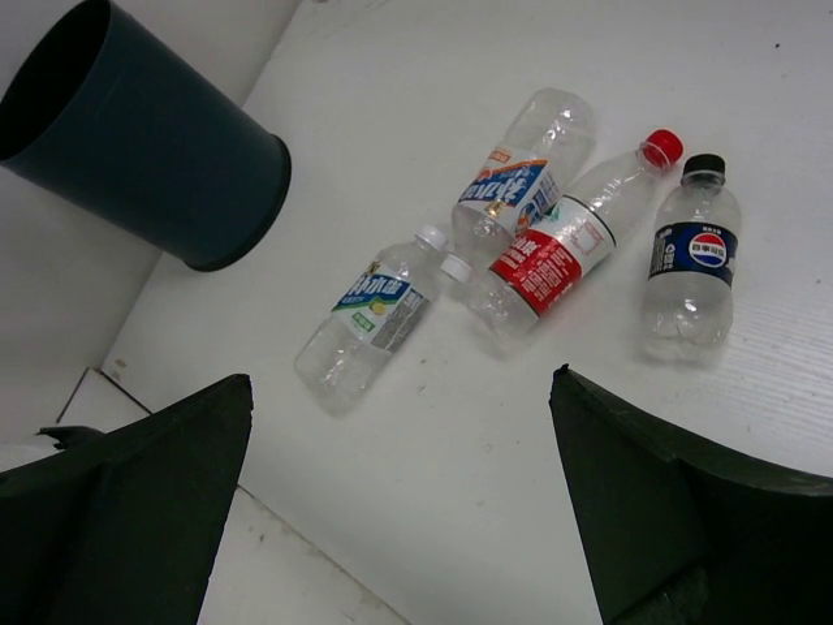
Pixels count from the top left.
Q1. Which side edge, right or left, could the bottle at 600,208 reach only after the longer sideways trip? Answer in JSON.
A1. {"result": "left"}

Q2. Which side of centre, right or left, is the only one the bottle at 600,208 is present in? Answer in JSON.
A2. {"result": "right"}

